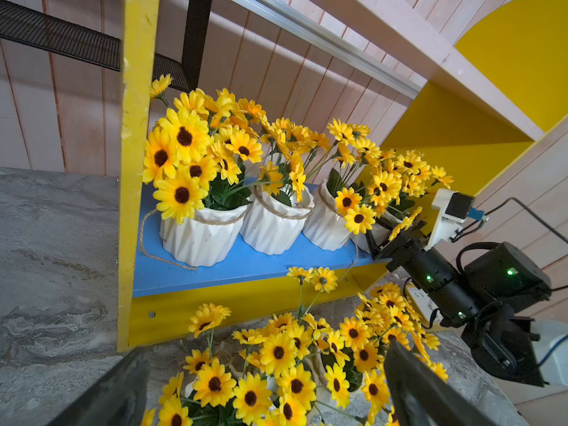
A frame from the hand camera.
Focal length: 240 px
(1) A card covers exactly one half of the image, right or left. Which half must it be if the part of the blue board at pixel (157, 277) is hidden?
Solution: Left.
(2) If only the right half of the picture were blacked out, would the sunflower pot at pixel (198, 241) be mostly blacked out too?
Solution: No.
